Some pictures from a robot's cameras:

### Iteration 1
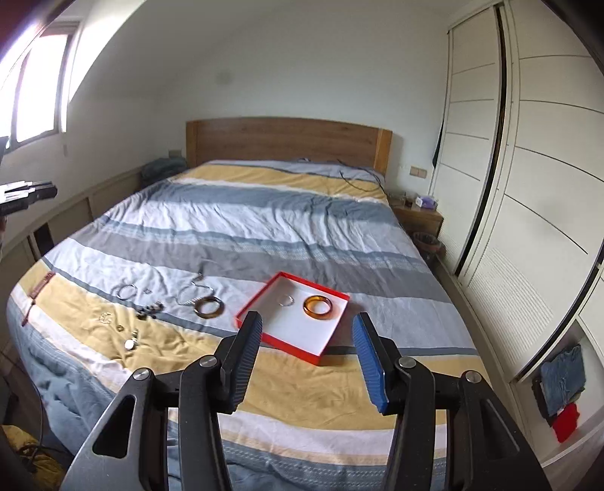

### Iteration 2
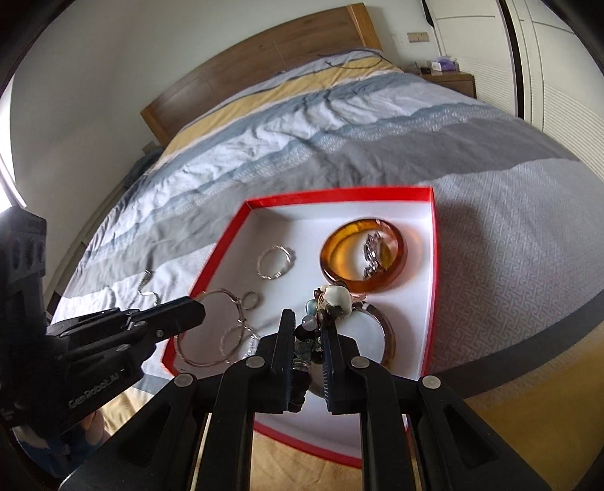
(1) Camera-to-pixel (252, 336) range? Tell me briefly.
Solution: 19.2 centimetres, roughly.
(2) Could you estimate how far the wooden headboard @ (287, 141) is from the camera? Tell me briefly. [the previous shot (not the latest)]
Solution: That's 178.5 centimetres.
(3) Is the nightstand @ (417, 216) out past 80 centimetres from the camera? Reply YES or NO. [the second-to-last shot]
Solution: YES
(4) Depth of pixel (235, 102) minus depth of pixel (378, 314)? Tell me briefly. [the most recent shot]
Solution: Approximately 90.5 centimetres.
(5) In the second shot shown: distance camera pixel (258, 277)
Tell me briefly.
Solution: Roughly 23.2 centimetres from the viewpoint.
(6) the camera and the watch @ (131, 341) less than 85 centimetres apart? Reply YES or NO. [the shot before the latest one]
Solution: YES
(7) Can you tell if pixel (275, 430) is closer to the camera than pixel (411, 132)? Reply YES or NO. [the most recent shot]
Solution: YES
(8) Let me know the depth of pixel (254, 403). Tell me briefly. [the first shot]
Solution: I'd estimate 35.4 centimetres.
